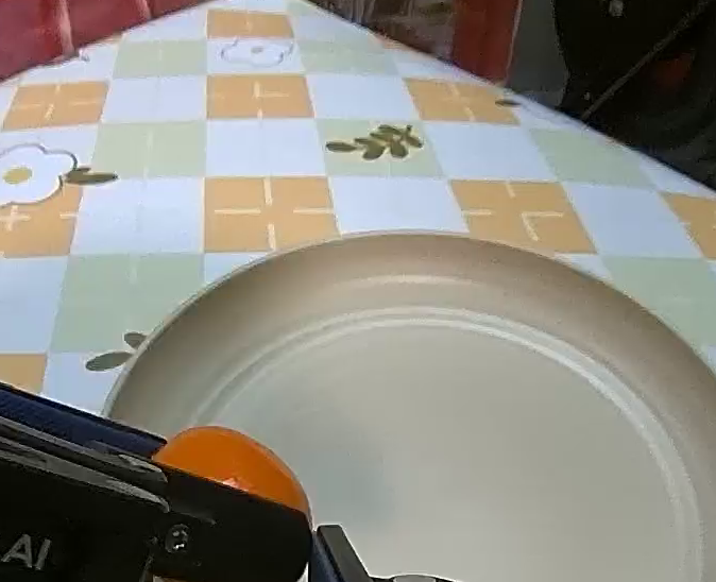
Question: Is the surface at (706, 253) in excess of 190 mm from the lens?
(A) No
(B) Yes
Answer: B

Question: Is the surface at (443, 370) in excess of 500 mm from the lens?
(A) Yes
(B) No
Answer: B

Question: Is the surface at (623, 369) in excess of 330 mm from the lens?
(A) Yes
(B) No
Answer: B

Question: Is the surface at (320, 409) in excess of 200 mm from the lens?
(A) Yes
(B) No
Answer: A

